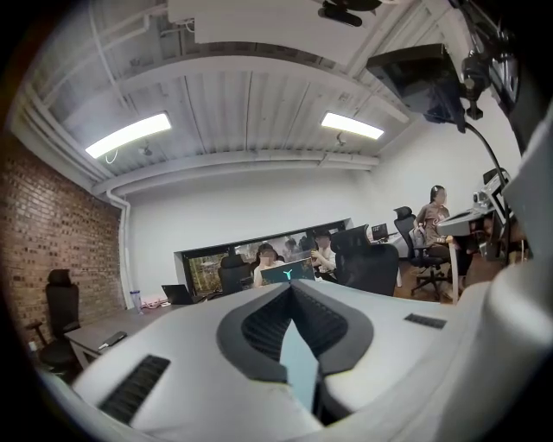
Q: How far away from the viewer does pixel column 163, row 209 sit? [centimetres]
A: Estimated at 176.9 centimetres.
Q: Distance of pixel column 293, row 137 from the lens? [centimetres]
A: Depth: 203.6 centimetres.
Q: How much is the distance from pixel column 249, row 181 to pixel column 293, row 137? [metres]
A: That's roughly 1.099 metres.
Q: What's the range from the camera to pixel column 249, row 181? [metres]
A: Pixel column 249, row 181 sits about 2.277 metres away.
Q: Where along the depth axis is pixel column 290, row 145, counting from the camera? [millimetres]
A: That's 2214 millimetres.
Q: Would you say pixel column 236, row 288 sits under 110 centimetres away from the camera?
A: no
